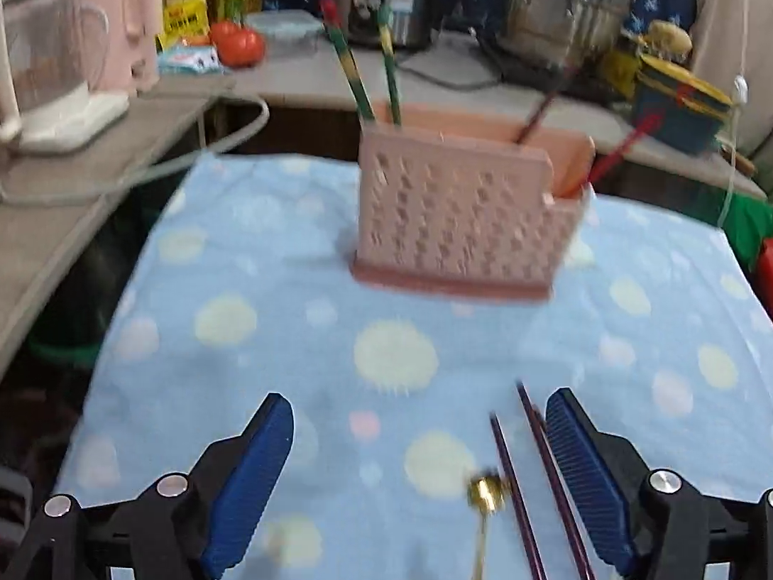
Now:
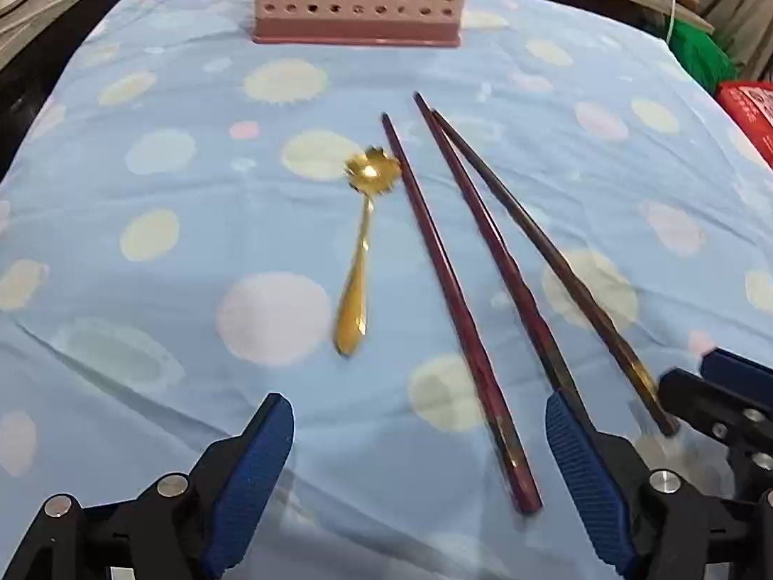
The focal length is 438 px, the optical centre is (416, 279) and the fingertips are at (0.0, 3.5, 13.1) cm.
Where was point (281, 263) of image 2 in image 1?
out of view
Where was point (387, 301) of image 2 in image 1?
out of view
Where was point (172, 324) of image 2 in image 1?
out of view
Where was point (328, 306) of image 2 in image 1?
out of view
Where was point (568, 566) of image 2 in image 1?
out of view
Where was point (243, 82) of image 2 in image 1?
[352, 349]
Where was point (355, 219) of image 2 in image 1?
[474, 539]
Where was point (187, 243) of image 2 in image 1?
[331, 557]
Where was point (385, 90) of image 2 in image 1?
[490, 376]
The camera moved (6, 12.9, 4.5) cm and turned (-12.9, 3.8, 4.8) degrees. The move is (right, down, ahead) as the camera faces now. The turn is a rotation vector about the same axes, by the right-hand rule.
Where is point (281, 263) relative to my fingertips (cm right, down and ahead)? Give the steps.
In image 1: out of view, so can't triangulate
Estimated depth ≈ 19.4 cm
Right of the camera ≈ -6.2 cm
Down from the camera ≈ -0.7 cm
From the fingertips = (right, down, depth) − fingertips = (-6.2, -0.7, 19.4) − (0.0, 3.5, 13.1) = (-6.2, -4.2, 6.3) cm
Between the fingers? no
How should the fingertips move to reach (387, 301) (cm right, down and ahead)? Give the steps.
In image 1: out of view, so can't triangulate
Estimated depth ≈ 19.1 cm
Right of the camera = (x − centre x) × depth / focal length = (387 − 416) × 19.1 / 438 = -1.3 cm
Down from the camera = (y − centre y) × depth / focal length = (301 − 279) × 19.1 / 438 = 1.0 cm
From the fingertips = (right, down, depth) − fingertips = (-1.3, 1.0, 19.1) − (0.0, 3.5, 13.1) = (-1.3, -2.5, 6.0) cm
Between the fingers? no
